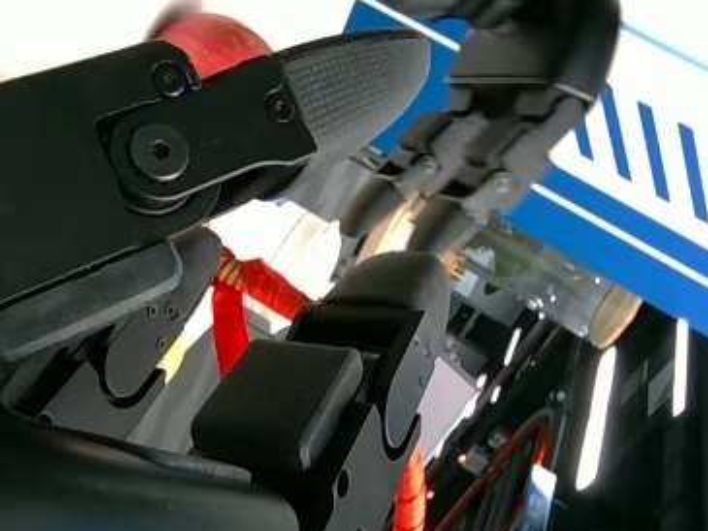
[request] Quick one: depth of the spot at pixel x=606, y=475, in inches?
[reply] 179 in or so.
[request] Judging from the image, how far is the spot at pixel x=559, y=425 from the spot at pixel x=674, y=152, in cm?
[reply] Close to 441 cm.
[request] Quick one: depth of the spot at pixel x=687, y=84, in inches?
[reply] Its depth is about 42 in.
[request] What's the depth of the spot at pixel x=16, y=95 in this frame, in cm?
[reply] 8 cm or so.
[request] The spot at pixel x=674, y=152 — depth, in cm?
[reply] Approximately 115 cm.
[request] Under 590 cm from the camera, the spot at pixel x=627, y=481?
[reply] yes
